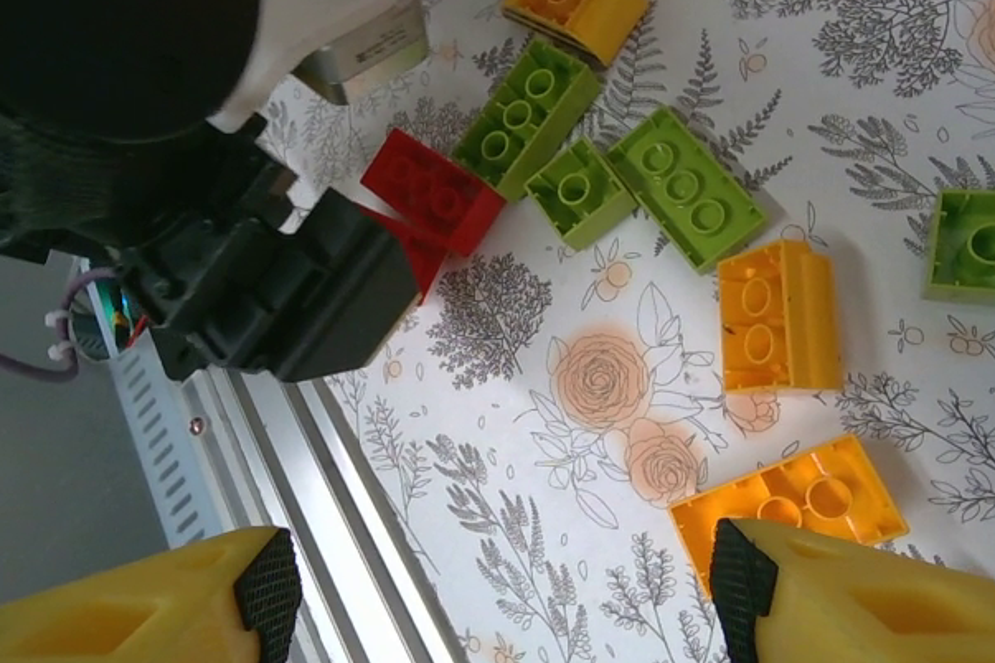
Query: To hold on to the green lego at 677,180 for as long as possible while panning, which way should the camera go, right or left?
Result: Right
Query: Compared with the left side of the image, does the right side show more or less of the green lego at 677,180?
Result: More
